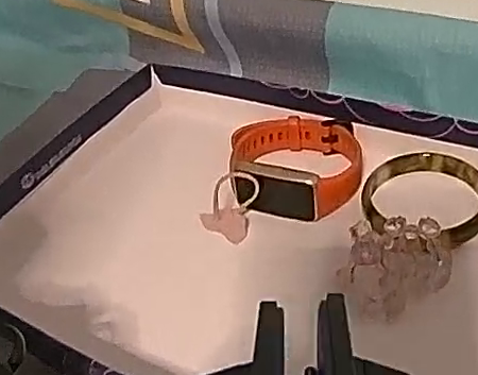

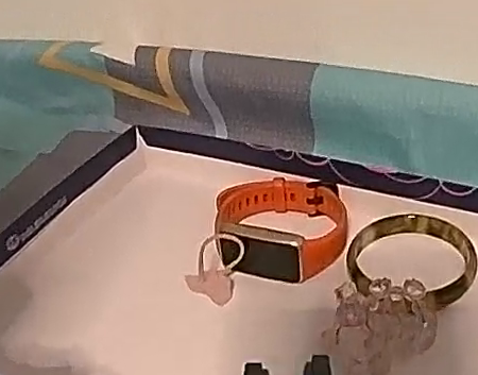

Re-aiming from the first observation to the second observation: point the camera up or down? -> Up.
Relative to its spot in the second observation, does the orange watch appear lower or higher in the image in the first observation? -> Higher.
